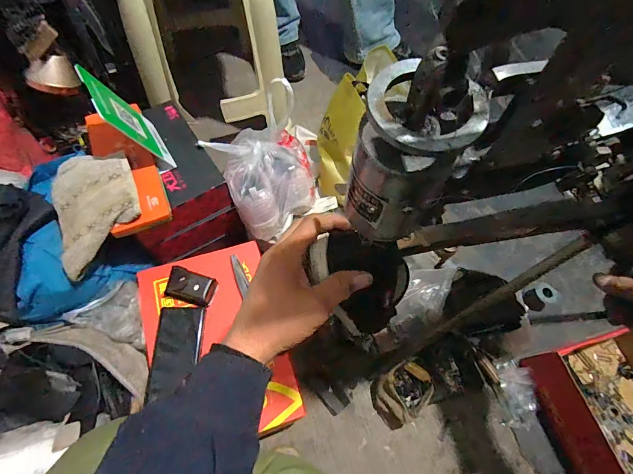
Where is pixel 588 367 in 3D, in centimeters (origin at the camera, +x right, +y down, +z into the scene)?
(55.3, 26.6, 71.3)

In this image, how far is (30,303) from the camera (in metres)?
0.520

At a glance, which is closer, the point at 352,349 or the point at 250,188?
the point at 250,188

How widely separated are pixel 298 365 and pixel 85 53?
692 mm

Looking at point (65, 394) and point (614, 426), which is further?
point (614, 426)

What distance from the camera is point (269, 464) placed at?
1.102 feet

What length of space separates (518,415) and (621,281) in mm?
410

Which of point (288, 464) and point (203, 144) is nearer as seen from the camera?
point (288, 464)

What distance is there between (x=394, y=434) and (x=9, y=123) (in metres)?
0.917

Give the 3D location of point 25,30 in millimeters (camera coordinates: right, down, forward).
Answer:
(-426, -302, 513)

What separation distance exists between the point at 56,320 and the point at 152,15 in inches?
20.83

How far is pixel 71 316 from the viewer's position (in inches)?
22.27

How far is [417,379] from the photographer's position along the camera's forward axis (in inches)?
25.24

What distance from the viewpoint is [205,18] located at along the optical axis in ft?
2.950

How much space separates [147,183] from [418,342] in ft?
1.766

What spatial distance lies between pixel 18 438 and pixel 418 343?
62.7 cm

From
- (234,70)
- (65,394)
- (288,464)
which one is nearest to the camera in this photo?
(288,464)

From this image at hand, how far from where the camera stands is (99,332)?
1.927 feet

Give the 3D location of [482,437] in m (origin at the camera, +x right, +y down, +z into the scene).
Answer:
(0.310, 0.375, 0.657)

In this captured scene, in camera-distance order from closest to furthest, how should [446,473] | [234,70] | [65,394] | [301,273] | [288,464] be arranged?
[301,273], [288,464], [65,394], [446,473], [234,70]

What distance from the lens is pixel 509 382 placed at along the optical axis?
0.685 metres

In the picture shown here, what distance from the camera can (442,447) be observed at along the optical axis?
0.648m

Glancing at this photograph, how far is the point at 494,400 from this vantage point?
0.679m
